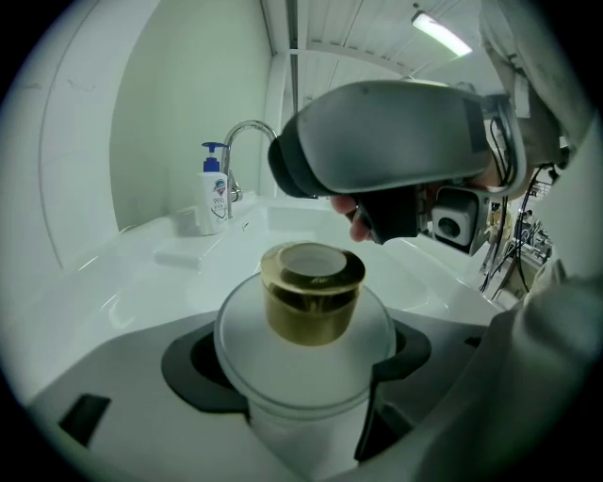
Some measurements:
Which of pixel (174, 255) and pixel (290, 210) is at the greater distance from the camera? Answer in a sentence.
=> Pixel (290, 210) is the farther one.
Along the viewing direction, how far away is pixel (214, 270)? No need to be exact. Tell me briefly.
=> Depth: 207 millimetres.
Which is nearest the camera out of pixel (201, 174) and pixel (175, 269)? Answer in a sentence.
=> It looks like pixel (175, 269) is nearer.
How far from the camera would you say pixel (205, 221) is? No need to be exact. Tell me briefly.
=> Close to 231 millimetres.
